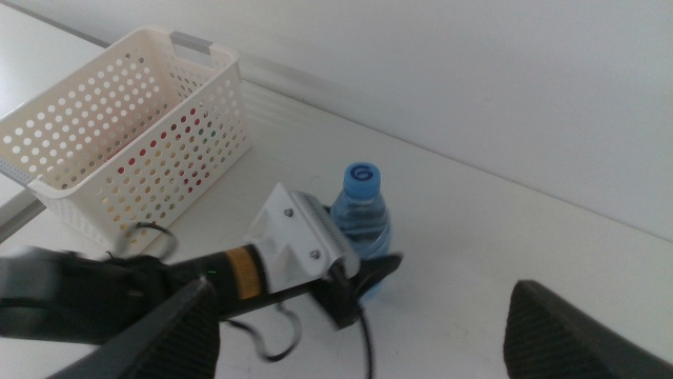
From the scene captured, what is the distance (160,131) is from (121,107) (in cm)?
20.3

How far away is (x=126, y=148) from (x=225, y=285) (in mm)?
202

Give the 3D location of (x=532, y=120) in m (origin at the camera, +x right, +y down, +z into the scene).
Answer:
(0.216, -0.075, 0.527)

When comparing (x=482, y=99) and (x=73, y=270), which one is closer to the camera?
(x=73, y=270)

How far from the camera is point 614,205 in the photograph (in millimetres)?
539

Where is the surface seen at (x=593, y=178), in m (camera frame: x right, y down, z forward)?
(0.285, -0.011, 0.530)

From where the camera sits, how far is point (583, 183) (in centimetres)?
54.4

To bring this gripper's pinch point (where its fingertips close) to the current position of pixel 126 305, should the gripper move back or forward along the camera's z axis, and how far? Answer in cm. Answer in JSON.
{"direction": "forward", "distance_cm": 20.1}

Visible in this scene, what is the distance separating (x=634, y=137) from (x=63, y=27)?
1.17 meters

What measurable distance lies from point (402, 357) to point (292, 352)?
0.359 feet

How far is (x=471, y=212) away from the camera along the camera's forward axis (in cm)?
57.8

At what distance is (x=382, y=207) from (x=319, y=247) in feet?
0.29

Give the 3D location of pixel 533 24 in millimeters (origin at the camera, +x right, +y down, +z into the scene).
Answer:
(186, -155, 452)

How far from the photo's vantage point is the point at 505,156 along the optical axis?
0.59 meters

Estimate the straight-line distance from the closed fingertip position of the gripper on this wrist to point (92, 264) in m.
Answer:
0.25

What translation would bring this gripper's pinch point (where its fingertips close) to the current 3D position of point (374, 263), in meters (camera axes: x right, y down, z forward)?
(0.028, 0.036, 0.313)

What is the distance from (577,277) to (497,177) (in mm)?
156

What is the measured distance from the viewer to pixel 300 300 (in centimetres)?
51.8

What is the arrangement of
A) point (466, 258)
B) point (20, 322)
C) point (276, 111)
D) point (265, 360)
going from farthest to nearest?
point (276, 111)
point (466, 258)
point (265, 360)
point (20, 322)

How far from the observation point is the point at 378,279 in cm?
44.4

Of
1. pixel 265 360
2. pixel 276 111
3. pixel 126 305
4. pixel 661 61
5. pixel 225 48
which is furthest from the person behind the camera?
pixel 276 111

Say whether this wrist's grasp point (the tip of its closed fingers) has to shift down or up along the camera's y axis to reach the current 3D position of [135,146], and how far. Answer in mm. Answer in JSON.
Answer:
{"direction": "up", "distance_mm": 74}

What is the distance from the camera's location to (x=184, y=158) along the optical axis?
56.8cm

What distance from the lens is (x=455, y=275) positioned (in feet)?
1.72

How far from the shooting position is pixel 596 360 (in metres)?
0.08

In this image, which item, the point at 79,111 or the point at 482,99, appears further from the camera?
the point at 79,111

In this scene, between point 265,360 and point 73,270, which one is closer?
point 73,270
